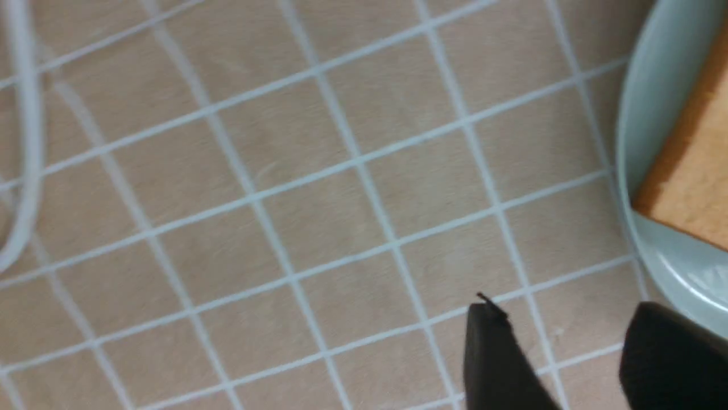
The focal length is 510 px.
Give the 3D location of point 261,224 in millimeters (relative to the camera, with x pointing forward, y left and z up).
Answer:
(226, 47, -6)

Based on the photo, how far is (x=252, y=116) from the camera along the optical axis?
0.21m

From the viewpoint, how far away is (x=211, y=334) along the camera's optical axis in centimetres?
23.8

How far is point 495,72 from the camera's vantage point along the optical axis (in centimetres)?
21.2

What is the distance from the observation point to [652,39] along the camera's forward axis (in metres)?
0.20

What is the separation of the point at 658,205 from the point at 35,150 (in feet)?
0.84

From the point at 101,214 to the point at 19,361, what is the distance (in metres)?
0.09

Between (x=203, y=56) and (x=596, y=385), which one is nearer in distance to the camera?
(x=203, y=56)

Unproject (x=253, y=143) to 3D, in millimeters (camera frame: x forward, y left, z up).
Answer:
(218, 48, 29)

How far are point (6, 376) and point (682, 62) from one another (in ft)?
1.08

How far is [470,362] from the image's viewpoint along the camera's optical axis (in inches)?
3.98

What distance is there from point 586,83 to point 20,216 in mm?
246

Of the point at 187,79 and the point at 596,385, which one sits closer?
the point at 187,79

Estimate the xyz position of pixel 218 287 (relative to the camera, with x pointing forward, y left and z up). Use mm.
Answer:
(233, 67, -35)

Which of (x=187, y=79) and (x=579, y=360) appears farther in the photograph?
(x=579, y=360)

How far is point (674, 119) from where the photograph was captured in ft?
0.70

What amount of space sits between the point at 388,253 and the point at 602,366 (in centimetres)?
11.4

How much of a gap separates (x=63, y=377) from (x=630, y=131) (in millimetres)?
276

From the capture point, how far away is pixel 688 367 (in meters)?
0.09

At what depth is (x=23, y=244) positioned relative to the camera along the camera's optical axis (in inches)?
8.84

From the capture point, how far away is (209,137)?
21.7 centimetres
